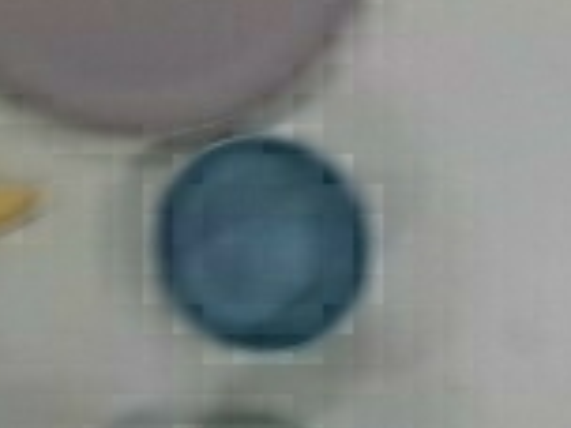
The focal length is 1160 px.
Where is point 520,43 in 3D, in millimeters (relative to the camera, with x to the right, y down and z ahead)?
(120, -87, 606)

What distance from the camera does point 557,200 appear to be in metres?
0.597

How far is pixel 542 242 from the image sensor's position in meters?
0.595

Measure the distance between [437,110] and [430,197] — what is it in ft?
0.146

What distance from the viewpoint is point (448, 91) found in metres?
0.602

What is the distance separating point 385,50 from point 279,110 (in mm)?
62

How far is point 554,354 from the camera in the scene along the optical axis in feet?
1.933

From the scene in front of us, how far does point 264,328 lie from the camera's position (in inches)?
23.01

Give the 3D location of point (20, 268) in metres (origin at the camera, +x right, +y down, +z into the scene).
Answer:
(-0.136, 0.028, 0.593)

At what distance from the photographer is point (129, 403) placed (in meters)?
0.585

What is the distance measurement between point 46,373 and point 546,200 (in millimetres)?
270

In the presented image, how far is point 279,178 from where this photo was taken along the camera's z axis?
0.590m

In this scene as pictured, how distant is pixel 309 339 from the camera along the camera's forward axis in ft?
1.916

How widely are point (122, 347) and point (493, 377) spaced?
19.0cm

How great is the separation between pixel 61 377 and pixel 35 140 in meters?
0.122

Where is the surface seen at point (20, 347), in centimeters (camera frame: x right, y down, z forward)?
(-13.6, 6.8, 58.9)

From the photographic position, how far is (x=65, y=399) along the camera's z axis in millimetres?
586
